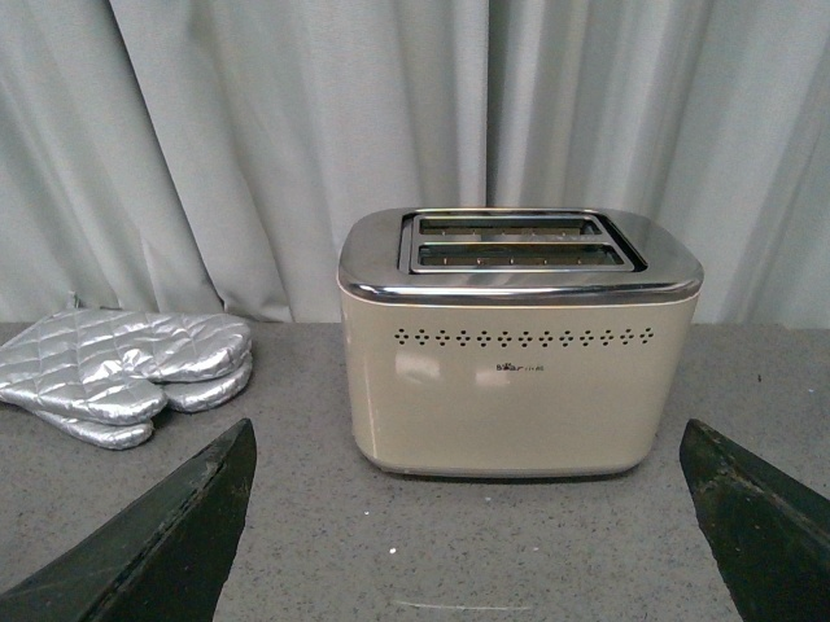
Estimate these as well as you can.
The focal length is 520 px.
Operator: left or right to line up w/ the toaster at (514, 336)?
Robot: To grasp the toaster at (514, 336), the jaws have to slide right.
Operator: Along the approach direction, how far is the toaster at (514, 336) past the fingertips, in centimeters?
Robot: The forward distance from the fingertips along the tool axis to the toaster at (514, 336) is 20.9 centimeters.
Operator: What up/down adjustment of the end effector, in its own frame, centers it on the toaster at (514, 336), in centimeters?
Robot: The up/down offset of the toaster at (514, 336) from the tool axis, in the gripper's own frame, is 10.9 centimeters down.
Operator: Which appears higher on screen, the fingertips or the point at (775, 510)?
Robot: The fingertips are higher in the camera image.
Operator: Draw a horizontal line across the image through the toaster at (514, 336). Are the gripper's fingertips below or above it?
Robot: The gripper's fingertips appear below the toaster at (514, 336) in the image.
